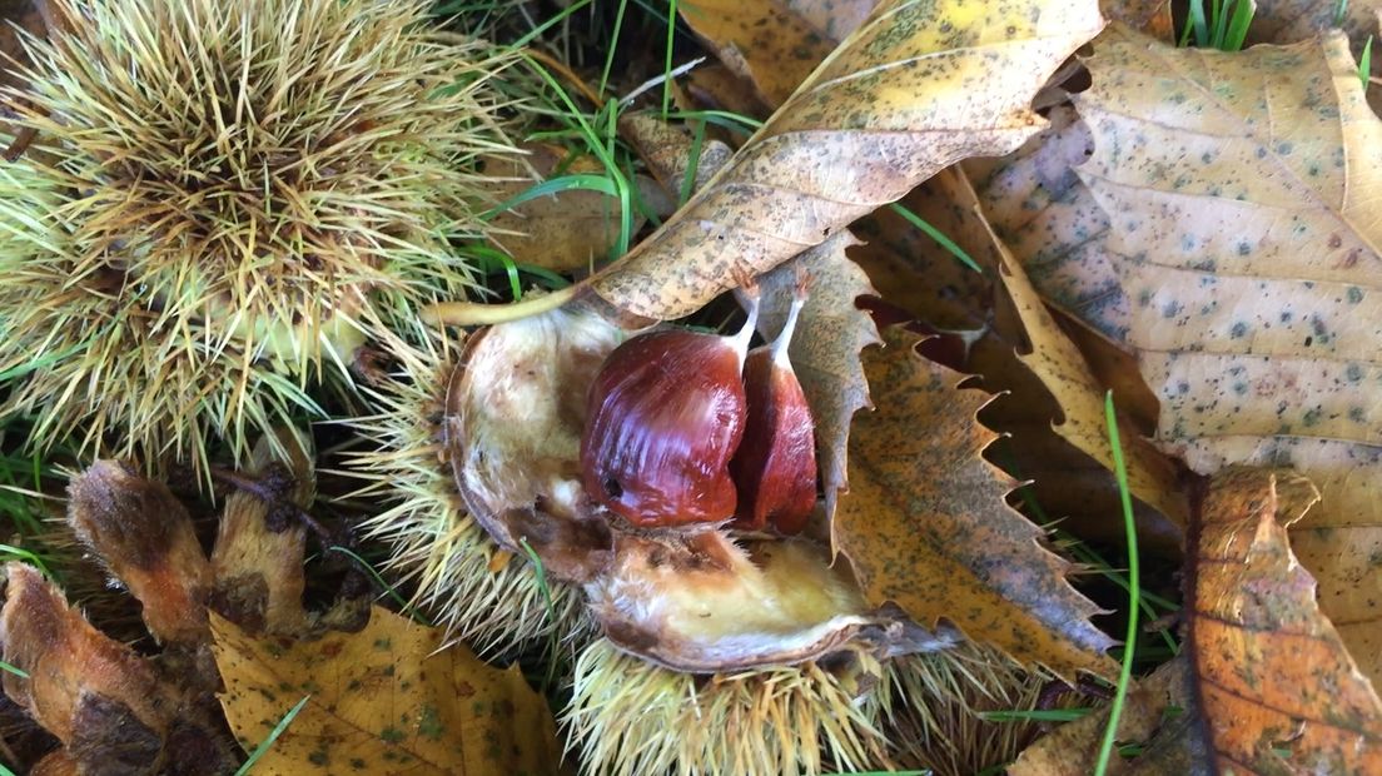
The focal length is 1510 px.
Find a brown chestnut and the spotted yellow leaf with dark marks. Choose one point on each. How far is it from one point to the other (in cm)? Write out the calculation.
Brown chestnut: at (774, 441), depth ≈ 22.7 cm
Spotted yellow leaf with dark marks: at (954, 521), depth ≈ 23.1 cm
Difference across the image ≈ 3.0 cm
Depth difference = 23.1 - 22.7 = 0.4 cm
Total distance = √(difference across the image² + depth difference²) = √(3.0² + 0.4²) = 3.0 cm
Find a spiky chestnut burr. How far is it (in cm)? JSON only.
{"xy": [440, 512], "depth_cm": 23.6}
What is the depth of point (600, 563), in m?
0.238
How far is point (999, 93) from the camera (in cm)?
21.1
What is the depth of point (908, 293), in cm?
26.0
